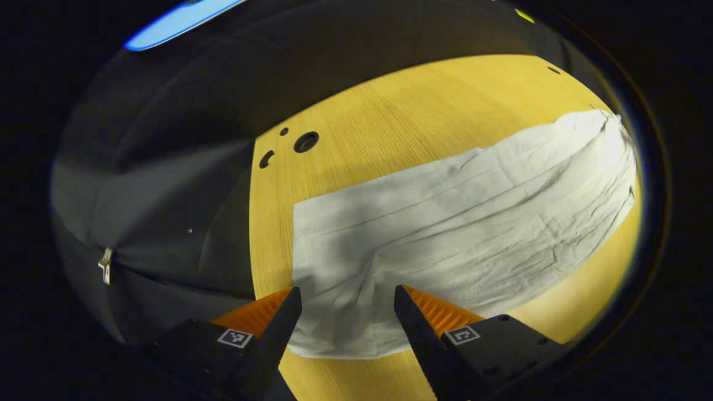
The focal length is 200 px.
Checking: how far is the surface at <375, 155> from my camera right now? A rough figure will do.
269 millimeters
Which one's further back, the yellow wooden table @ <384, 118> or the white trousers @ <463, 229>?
the yellow wooden table
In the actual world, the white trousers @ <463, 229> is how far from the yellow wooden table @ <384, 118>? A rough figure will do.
235 millimeters
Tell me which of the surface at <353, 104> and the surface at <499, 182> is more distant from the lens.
the surface at <353, 104>
